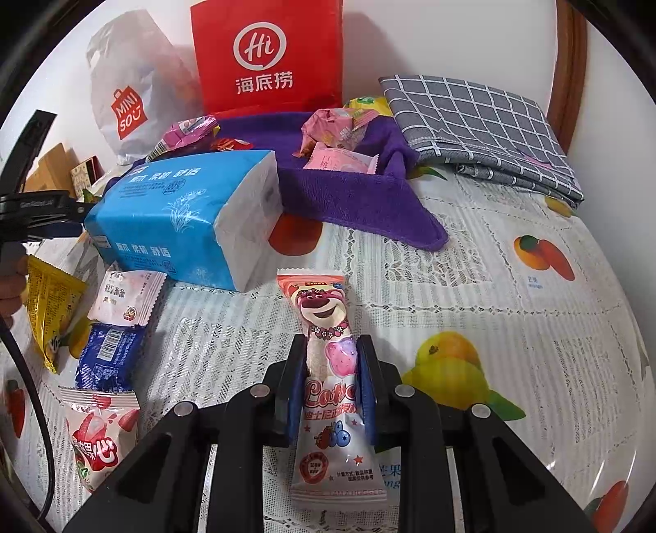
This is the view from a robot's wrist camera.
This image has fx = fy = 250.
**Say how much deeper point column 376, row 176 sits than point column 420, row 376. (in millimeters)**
approximately 54 millimetres

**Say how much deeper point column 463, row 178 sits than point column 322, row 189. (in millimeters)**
approximately 78 millimetres

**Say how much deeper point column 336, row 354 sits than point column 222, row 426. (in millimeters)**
approximately 43 millimetres

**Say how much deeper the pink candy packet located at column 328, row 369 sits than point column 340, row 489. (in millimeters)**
approximately 31 millimetres

